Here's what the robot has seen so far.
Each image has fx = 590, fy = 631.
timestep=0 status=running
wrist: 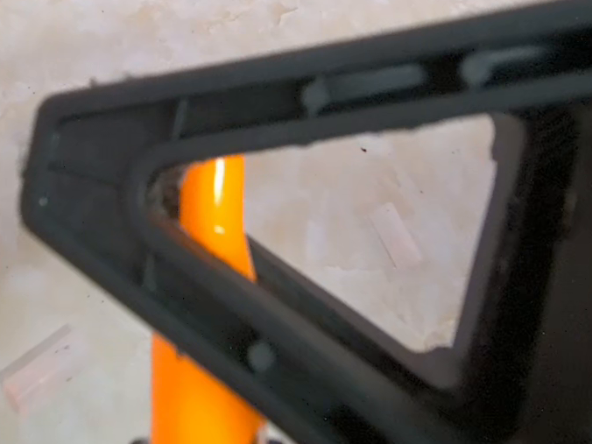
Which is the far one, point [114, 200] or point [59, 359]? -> Point [59, 359]
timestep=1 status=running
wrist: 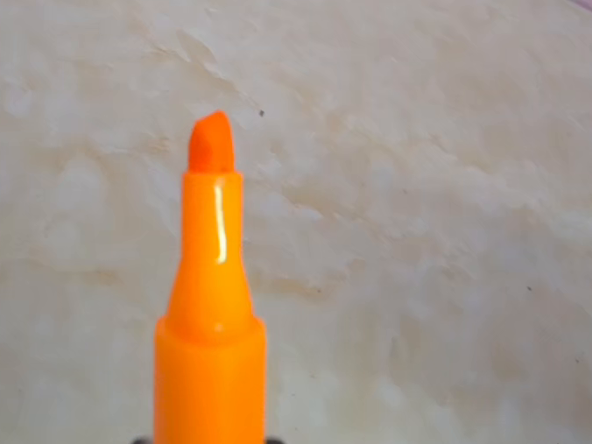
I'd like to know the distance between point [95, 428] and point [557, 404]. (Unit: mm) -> 268 mm
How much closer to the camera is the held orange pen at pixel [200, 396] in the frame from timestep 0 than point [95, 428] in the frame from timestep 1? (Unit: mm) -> 165 mm
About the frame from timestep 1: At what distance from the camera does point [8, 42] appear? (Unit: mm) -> 278 mm
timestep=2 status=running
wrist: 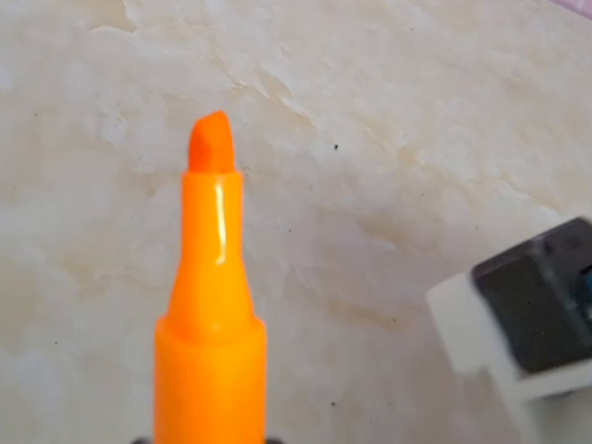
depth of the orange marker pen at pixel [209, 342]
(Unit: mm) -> 73 mm
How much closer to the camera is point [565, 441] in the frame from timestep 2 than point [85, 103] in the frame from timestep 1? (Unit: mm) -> 111 mm
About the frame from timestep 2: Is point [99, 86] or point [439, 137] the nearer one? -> Point [99, 86]
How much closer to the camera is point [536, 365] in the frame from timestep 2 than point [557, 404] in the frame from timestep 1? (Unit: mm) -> 203 mm
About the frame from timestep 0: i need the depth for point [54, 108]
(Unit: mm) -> 62 mm
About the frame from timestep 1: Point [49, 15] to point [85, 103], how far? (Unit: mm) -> 55 mm
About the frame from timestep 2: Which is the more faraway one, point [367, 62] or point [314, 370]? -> Point [367, 62]
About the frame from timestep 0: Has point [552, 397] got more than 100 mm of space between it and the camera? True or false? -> False
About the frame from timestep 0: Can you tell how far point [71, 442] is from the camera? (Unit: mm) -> 245 mm
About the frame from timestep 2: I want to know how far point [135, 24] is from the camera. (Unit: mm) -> 340 mm
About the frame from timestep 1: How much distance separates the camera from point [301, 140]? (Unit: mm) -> 358 mm
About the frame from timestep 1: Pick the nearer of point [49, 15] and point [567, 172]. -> Point [49, 15]
